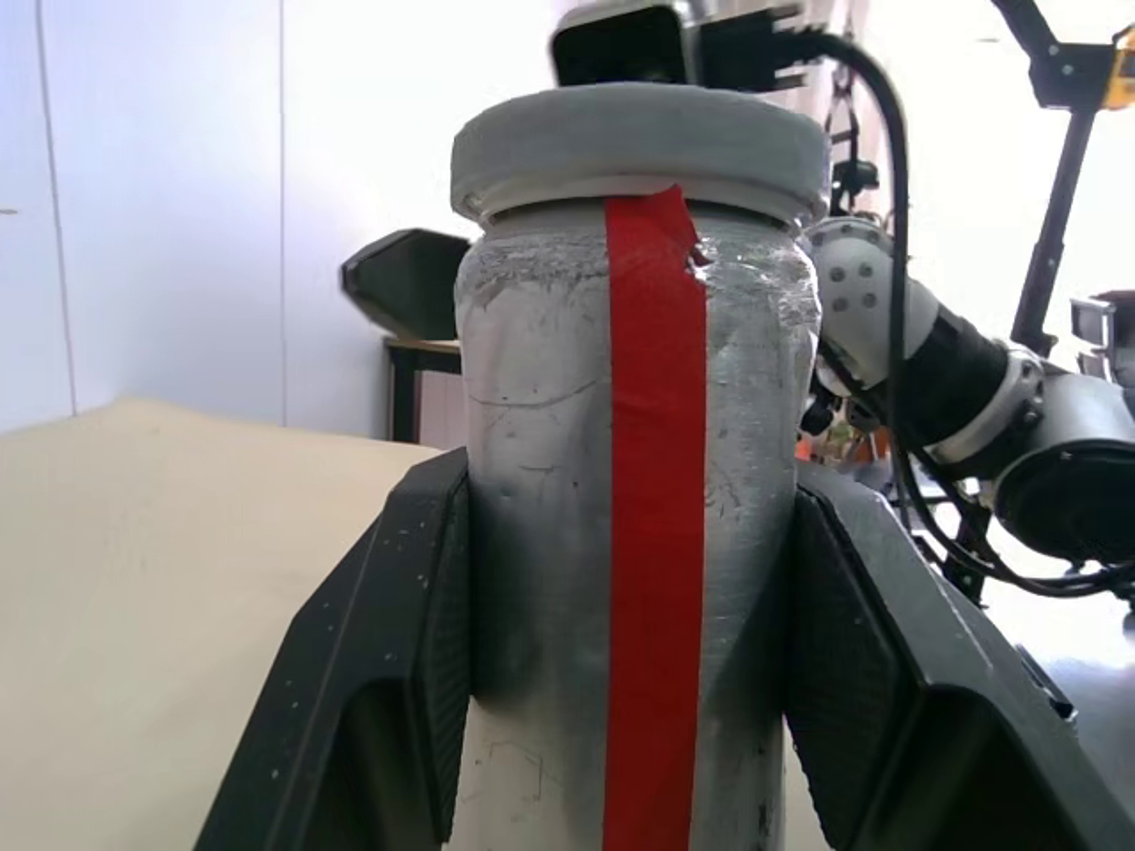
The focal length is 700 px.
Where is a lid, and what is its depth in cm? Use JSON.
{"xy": [735, 149], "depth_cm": 7.1}
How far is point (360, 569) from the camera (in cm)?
6.9
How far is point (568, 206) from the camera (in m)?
0.074
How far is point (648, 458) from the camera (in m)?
0.069
